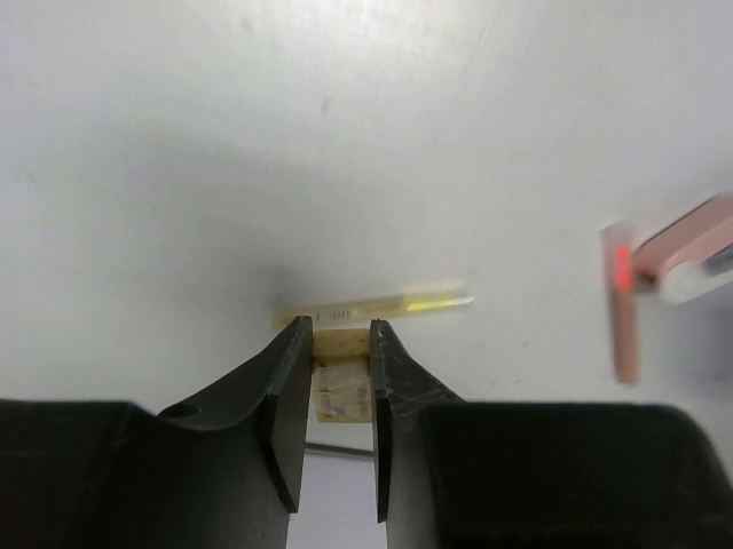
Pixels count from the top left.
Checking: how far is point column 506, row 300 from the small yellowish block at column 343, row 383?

15.2 cm

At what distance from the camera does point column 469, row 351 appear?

28.1 cm

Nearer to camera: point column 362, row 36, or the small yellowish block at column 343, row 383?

the small yellowish block at column 343, row 383

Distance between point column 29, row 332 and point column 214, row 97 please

16.4 cm

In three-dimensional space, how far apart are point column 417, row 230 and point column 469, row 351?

8.9 cm

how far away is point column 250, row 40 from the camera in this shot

20.0 cm

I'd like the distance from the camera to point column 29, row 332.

24.2 cm

